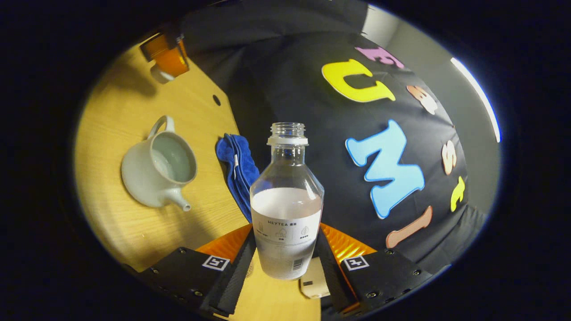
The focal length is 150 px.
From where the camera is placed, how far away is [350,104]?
48.1 cm

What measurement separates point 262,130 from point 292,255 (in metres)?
0.49

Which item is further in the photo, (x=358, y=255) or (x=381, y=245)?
(x=381, y=245)

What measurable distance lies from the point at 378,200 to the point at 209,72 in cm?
89.9

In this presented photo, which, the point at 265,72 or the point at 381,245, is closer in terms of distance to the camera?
the point at 381,245

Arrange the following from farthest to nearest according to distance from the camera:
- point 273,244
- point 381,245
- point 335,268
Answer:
point 381,245, point 273,244, point 335,268

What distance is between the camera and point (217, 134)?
0.40 metres

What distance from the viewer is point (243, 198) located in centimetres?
31.4

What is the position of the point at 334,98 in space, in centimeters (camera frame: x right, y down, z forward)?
(19.0, -29.5, 49.0)

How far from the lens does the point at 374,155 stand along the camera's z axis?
0.44m

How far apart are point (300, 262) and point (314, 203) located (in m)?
0.07

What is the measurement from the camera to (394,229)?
39.3 cm

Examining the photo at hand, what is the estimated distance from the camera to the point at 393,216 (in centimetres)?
40.1

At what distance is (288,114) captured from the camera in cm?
50.6

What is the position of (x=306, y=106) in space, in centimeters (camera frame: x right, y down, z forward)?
(7.5, -25.1, 50.1)

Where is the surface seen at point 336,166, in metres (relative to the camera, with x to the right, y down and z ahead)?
(0.165, 0.010, 0.455)

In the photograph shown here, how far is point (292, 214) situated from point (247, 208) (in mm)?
256

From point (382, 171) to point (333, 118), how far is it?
28.2 centimetres

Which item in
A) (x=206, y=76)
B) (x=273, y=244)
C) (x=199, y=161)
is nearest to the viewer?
(x=273, y=244)

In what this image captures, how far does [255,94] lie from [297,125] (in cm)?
52.3

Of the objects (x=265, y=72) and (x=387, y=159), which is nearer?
(x=387, y=159)

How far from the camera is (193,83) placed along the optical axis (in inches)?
13.83

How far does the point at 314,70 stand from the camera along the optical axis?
49.8cm
